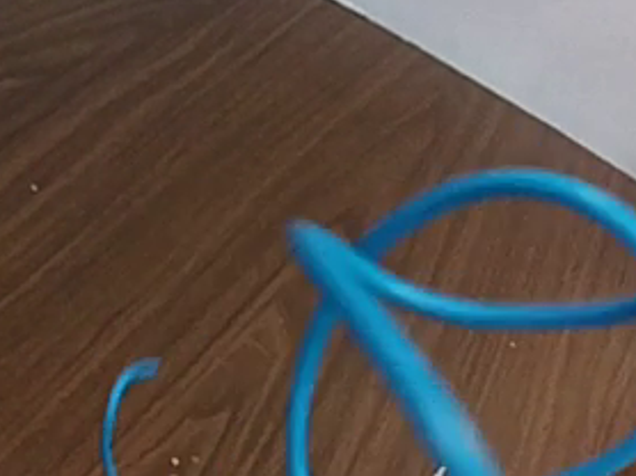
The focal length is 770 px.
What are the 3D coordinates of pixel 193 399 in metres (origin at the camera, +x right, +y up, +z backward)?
(-0.049, -0.064, -0.298)

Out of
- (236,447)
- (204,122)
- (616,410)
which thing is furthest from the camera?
(204,122)

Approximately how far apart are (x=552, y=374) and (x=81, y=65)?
1.024 feet

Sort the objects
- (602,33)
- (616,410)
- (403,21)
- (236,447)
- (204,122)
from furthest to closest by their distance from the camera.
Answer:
(403,21)
(602,33)
(204,122)
(616,410)
(236,447)

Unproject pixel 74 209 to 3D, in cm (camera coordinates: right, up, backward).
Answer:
(-11.3, 1.2, -34.4)

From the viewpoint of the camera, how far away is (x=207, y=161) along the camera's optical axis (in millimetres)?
404

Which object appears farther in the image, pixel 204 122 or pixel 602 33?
pixel 602 33

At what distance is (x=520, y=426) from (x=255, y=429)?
133 millimetres

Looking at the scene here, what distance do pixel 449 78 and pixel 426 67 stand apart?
0.02 m

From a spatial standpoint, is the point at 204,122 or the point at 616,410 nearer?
the point at 616,410

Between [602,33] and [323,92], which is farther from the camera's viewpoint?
[602,33]

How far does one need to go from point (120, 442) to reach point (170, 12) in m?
0.33

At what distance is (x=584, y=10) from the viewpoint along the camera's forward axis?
1.908ft

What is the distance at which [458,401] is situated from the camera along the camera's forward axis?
349mm

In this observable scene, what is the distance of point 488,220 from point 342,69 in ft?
0.50

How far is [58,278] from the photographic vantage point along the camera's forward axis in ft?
1.03

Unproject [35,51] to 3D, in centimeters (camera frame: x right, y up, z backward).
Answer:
(-16.4, 10.6, -41.5)

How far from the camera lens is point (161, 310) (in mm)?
323

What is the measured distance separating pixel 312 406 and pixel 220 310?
0.06 meters

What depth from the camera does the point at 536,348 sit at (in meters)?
0.40

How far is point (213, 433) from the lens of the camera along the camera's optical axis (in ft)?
0.95

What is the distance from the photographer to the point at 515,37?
2.022 feet

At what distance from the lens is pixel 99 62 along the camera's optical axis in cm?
43.1
